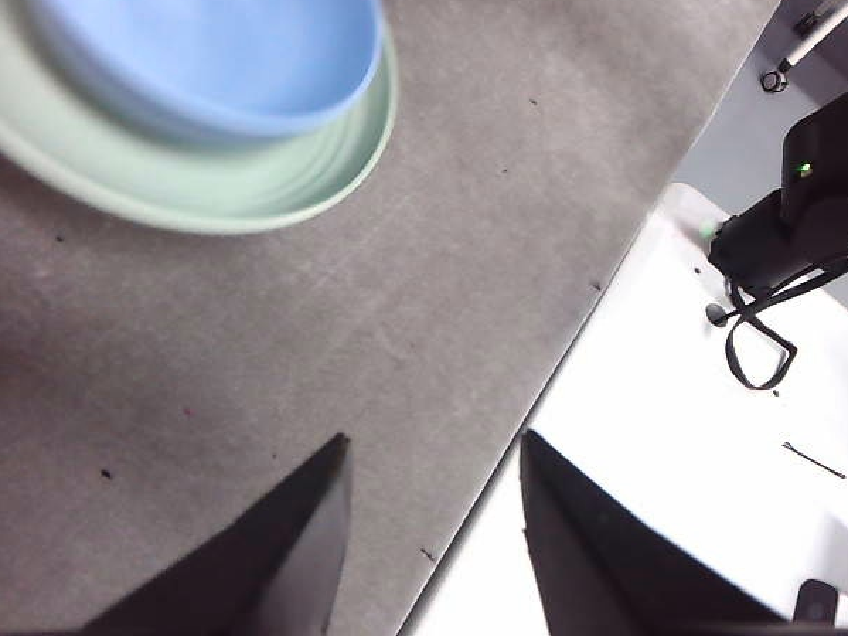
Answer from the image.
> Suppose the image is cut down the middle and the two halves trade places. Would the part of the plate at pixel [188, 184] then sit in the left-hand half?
no
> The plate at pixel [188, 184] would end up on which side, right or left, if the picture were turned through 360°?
left
